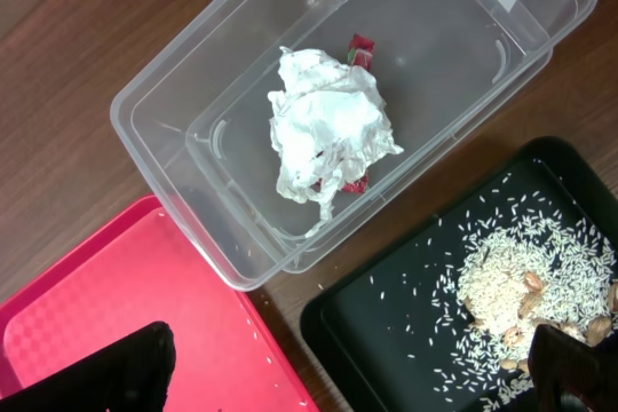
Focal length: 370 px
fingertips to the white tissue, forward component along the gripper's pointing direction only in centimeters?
24 centimeters or so.

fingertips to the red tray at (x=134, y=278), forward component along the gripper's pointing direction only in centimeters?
25 centimeters or so.

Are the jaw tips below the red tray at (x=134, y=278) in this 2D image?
Yes.

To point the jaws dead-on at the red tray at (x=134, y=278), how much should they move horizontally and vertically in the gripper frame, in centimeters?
Move 23 centimeters left and 16 centimeters down.

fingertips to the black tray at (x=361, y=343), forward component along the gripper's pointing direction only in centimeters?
19 centimeters or so.

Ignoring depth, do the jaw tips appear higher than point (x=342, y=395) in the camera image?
Yes.

